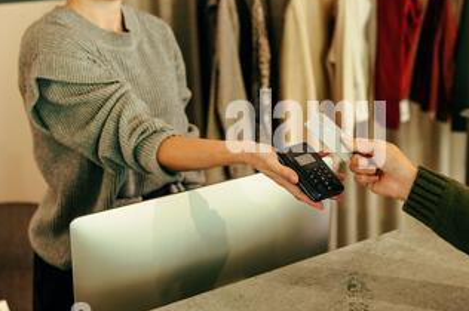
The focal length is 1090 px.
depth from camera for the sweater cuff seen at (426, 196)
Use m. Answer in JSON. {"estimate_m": 1.61}
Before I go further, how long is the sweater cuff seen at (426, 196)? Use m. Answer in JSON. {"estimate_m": 0.08}
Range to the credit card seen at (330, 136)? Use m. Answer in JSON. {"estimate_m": 1.67}
